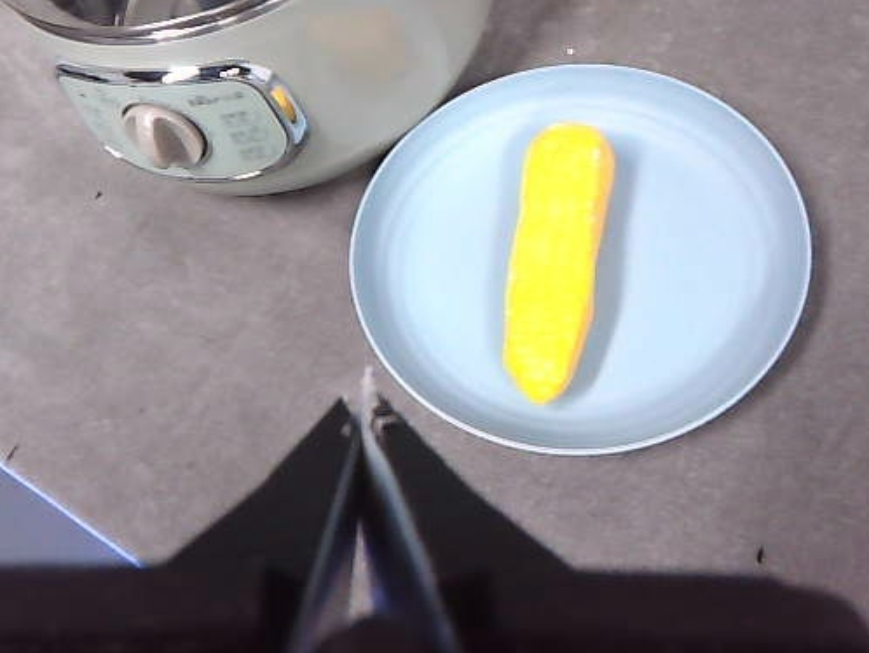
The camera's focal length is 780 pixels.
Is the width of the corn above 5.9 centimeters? no
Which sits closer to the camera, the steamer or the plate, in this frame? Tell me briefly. That would be the steamer.
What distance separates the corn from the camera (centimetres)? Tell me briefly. The camera is 33.9 centimeters from the corn.
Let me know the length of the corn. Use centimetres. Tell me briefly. I make the corn about 13.1 centimeters.
